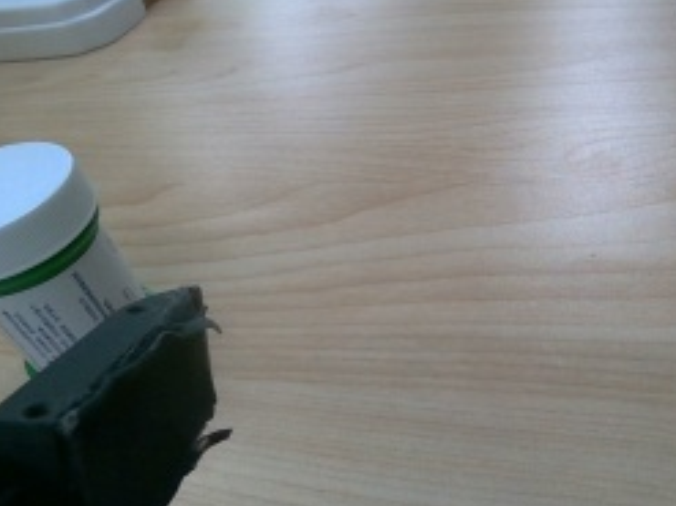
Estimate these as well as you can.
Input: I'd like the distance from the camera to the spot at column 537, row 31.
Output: 28 centimetres
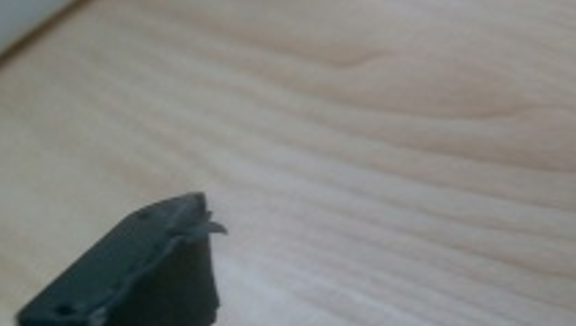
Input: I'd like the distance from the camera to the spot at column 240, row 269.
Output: 15 centimetres
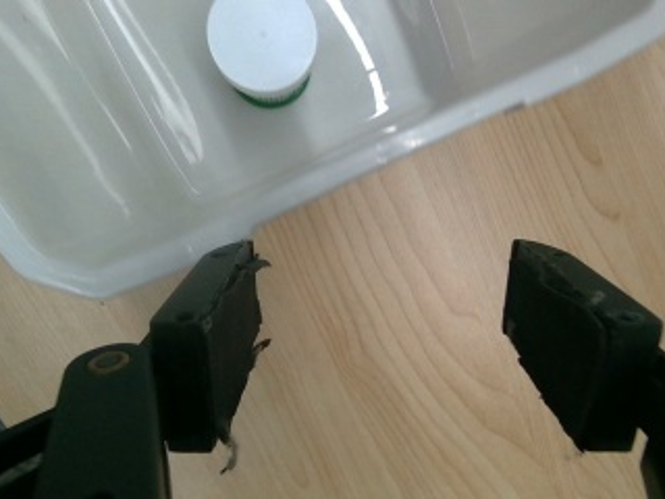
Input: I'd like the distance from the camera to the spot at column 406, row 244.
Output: 24 centimetres
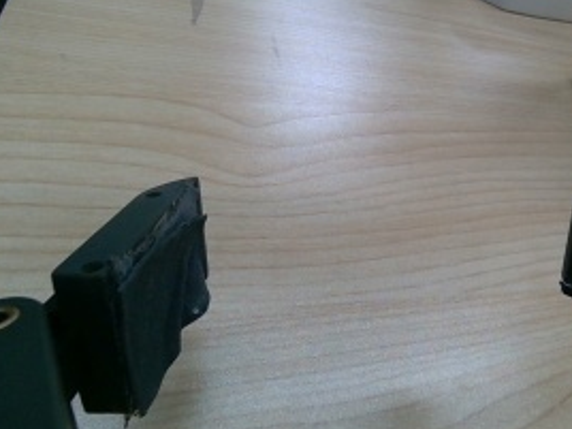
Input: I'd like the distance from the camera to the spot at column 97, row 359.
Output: 7 centimetres
